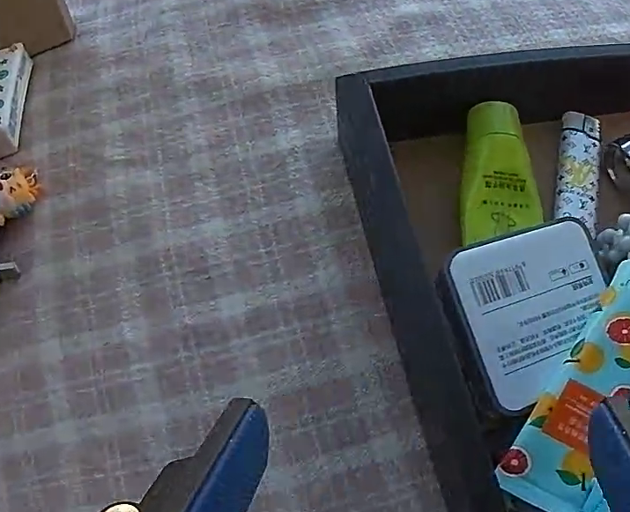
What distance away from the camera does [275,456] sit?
7.86 inches

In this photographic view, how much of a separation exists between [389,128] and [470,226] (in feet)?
0.196

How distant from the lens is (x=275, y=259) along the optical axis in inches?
9.10

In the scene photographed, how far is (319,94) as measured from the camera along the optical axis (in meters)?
0.264

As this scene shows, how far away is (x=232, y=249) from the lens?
0.769 ft

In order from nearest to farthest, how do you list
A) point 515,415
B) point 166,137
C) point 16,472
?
point 515,415 < point 16,472 < point 166,137

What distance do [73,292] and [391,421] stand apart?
0.152m

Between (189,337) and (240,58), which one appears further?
(240,58)

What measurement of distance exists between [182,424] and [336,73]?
18.3cm

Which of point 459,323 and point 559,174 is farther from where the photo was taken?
point 559,174

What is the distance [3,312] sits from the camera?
0.230 meters

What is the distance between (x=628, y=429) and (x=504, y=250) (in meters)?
0.109

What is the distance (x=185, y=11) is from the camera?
0.297 meters

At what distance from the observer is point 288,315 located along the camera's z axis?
0.725 ft

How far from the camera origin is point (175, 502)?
0.079 m

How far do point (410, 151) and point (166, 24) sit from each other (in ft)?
0.561

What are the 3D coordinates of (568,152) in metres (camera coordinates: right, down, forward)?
(0.116, -0.049, 0.227)

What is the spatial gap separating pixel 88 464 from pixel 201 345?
0.073 metres

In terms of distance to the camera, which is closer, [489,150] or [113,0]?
[489,150]

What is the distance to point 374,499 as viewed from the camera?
190 millimetres

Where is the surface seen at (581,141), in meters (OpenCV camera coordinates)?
(0.124, -0.056, 0.230)

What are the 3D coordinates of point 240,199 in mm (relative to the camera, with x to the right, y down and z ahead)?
(-34, -25, 243)

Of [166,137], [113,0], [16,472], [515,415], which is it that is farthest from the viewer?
[113,0]
